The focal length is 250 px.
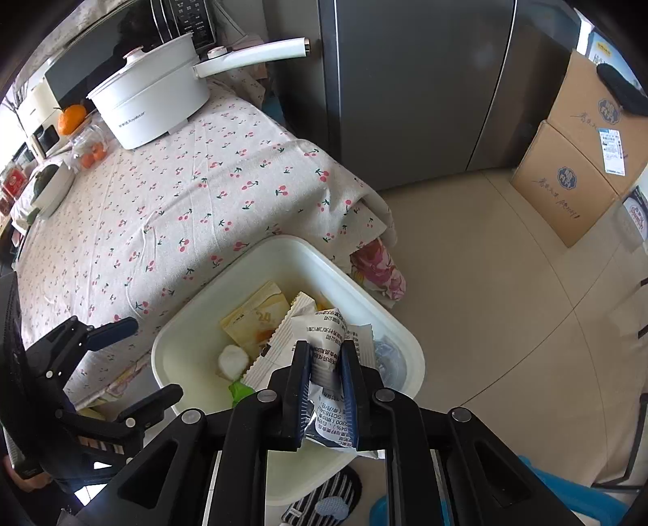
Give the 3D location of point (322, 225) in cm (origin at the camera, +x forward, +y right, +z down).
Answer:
(25.5, -0.3, -6.2)

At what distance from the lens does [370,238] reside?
30.6cm

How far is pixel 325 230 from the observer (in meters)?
0.259

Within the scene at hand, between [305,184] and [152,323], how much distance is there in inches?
8.30

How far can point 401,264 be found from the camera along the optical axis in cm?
53.1

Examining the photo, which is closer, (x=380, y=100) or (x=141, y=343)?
(x=141, y=343)

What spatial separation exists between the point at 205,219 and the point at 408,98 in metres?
0.411

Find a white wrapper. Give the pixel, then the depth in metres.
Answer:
[324,336], 0.112 metres

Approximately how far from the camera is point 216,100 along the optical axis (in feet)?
1.181

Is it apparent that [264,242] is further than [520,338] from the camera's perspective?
No

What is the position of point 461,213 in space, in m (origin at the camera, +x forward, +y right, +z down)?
(0.585, 0.367, -0.192)

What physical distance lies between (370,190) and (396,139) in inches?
10.51

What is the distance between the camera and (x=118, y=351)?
0.197 metres

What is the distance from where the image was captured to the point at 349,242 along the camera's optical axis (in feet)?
0.960

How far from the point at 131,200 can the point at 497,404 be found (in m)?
0.754

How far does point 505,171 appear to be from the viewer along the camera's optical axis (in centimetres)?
66.3

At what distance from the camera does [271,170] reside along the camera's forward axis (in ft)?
0.783

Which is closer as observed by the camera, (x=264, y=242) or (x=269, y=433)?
(x=269, y=433)
